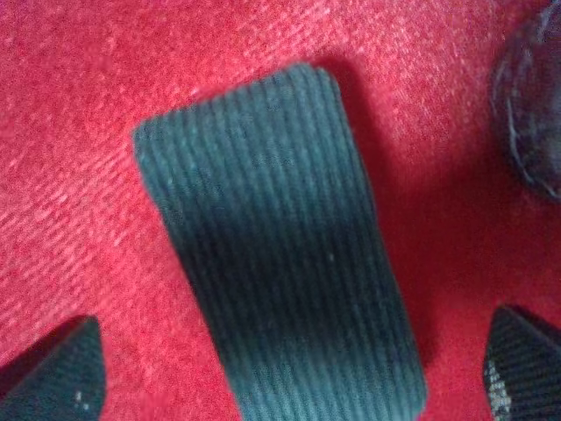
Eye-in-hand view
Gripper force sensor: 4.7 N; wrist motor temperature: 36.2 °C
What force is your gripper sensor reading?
4.7 N
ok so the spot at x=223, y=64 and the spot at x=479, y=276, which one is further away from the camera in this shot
the spot at x=479, y=276
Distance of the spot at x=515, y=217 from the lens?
171 mm
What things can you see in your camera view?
I can see a dark ribbed rectangular object, a red surface, part of a dark shiny rounded object, and what look like my gripper's fingertips.
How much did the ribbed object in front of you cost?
I can't tell its price from the photo.
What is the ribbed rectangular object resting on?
On a red surface.
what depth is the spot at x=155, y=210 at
158 mm
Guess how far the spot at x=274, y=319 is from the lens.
142 mm
